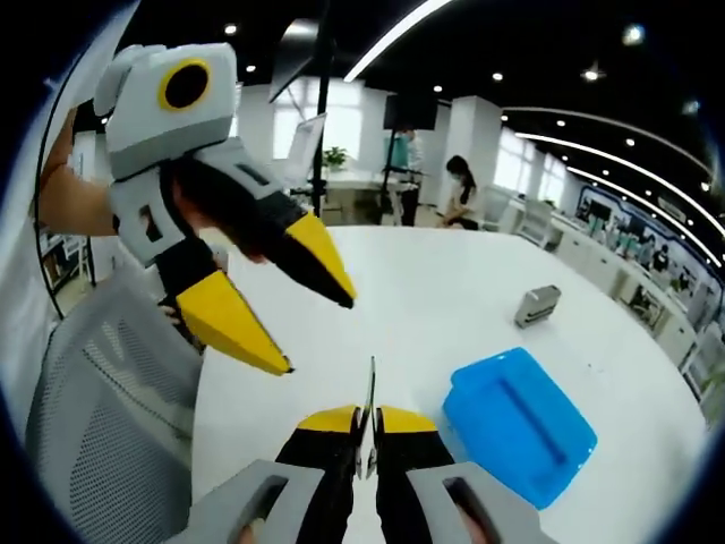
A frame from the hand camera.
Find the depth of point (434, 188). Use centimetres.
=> Approximately 470.6 cm.
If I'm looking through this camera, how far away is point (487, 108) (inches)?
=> Roughly 111.5 in from the viewpoint.
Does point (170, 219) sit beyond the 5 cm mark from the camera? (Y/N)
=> Y
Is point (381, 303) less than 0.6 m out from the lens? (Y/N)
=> Y
